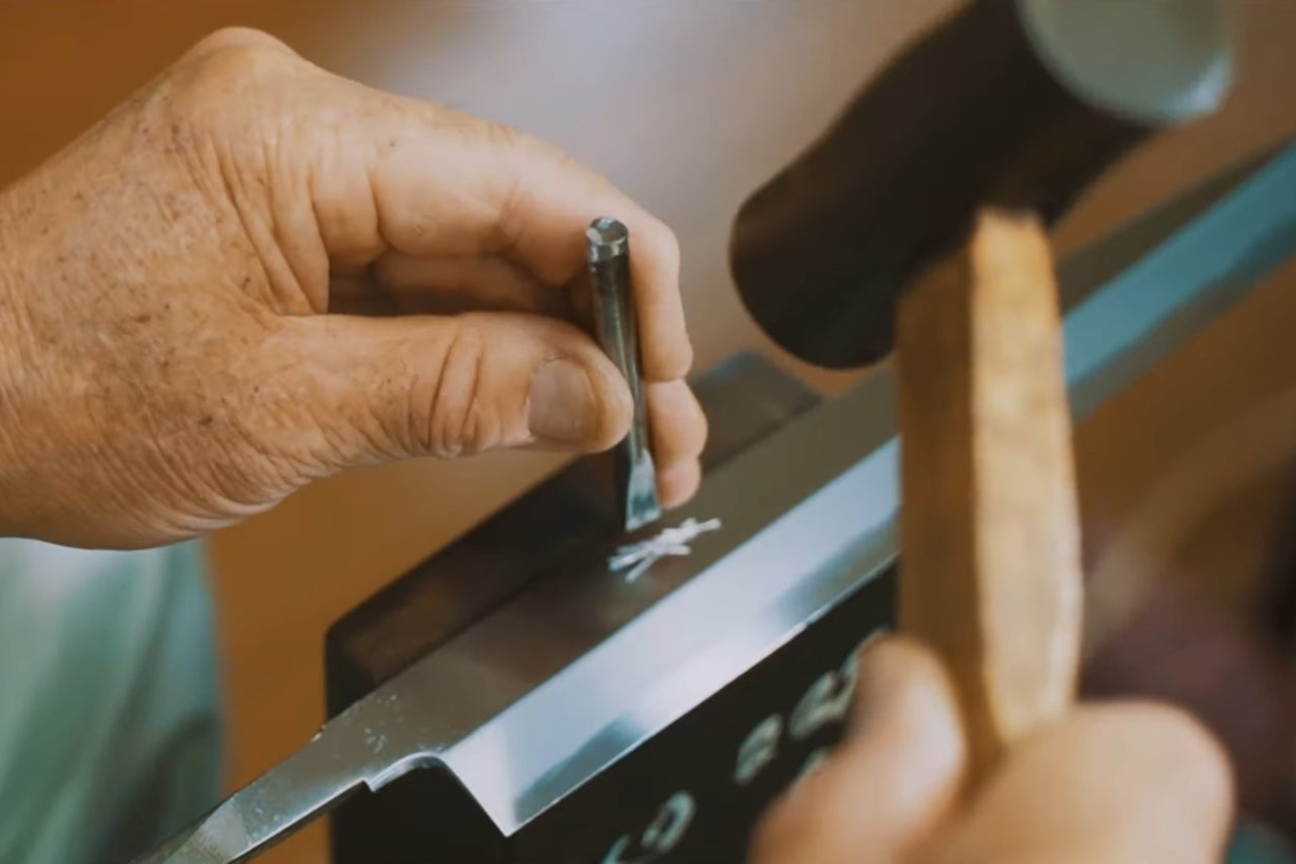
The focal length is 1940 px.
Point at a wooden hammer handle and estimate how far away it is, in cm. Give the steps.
Pixel: (989, 480)
Edges: (980, 214), (998, 757)
Size in the image = sqrt((998 - 980)^2 + (757 - 214)^2) = 543 px
True size: about 8.6 cm
Depth = focal length * true size / size in the image = 1940 * 8.6 / 543 = 30.7 cm
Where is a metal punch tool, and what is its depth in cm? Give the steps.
Pixel: (627, 361)
Edges: (605, 217), (642, 526)
Size in the image = sqrt((642 - 605)^2 + (526 - 217)^2) = 311 px
True size: about 6.3 cm
Depth = focal length * true size / size in the image = 1940 * 6.3 / 311 = 39.3 cm
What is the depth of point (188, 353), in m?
0.38
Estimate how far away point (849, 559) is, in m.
0.41
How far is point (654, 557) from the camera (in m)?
0.40
